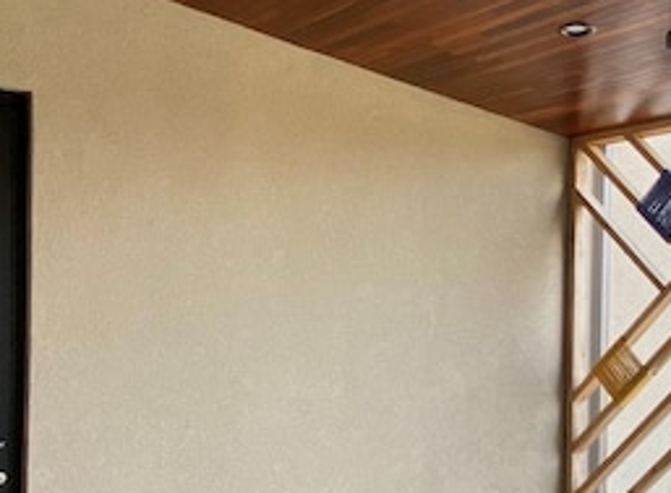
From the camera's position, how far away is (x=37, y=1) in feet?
10.4

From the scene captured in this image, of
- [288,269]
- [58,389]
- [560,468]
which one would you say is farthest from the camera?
[560,468]

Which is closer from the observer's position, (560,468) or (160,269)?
(160,269)

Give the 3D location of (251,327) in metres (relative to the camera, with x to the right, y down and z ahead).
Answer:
(-0.33, 0.33, 3.53)

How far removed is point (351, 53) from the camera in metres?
3.79

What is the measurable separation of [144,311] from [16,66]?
0.93 meters

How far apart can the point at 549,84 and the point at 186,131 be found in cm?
164

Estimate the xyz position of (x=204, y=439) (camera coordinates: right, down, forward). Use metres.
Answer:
(-0.50, 0.76, 3.36)

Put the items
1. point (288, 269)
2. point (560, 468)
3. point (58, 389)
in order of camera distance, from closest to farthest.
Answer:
point (58, 389) → point (288, 269) → point (560, 468)

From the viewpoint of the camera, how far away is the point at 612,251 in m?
4.98

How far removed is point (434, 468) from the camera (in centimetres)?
408

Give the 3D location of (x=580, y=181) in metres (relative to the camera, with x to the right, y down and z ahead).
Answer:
(1.38, -0.36, 4.78)

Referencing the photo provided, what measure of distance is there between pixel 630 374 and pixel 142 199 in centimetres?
265

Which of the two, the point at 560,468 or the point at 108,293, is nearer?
the point at 108,293

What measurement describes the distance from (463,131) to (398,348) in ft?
3.79

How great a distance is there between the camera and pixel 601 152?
15.7 ft

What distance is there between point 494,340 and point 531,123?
3.87 feet

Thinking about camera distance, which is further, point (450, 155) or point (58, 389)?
point (450, 155)

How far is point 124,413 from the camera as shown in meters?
3.19

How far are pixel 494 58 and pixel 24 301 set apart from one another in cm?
206

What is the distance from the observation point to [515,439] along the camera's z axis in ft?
14.5

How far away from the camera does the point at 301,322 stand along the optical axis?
3677 millimetres

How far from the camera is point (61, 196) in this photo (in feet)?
10.3
